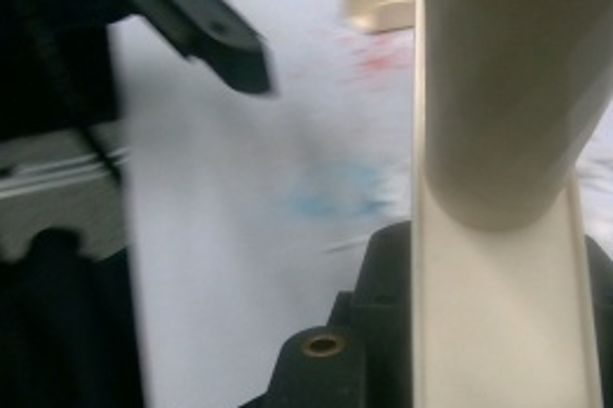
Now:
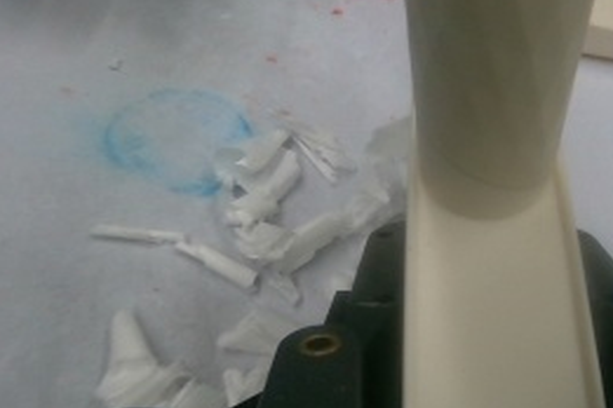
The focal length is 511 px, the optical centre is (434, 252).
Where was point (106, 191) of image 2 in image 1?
[317, 230]
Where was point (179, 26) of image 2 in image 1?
[296, 132]
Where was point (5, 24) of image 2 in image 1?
[208, 167]
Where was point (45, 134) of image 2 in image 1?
[267, 214]
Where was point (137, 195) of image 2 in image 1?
[334, 227]
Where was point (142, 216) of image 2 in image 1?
[343, 236]
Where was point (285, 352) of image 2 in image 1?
on the gripper
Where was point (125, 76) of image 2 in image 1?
[286, 169]
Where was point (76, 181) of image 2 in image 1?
[299, 231]
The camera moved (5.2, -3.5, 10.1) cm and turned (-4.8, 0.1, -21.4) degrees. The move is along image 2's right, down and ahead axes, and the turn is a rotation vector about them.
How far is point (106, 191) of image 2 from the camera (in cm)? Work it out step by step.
In image 1: (317, 230)
Lens distortion: small
Corrected for the turn = (317, 230) rotated by (4.8, -0.1, 21.4) degrees = (339, 146)
Shift in x = 339 − 106 = 233 px
Pixels from centre = 339 − 434 = -95 px
Depth = (focal length × move right − pixels from centre × move ahead) ÷ shift = (511 × 5.2 − (-95) × 10.1) ÷ 233 = (2657.2 − (-959.5)) ÷ 233 = 3616.7 ÷ 233 = 15.5 cm
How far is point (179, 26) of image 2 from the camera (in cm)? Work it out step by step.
In image 1: (296, 132)
Lens distortion: small
Corrected for the turn = (296, 132) rotated by (4.8, -0.1, 21.4) degrees = (354, 43)
Shift in x = 354 − 179 = 175 px
Pixels from centre = 354 − 434 = -80 px
Depth = (focal length × move right − pixels from centre × move ahead) ÷ shift = (511 × 5.2 − (-80) × 10.1) ÷ 175 = (2657.2 − (-808)) ÷ 175 = 3465.2 ÷ 175 = 19.8 cm
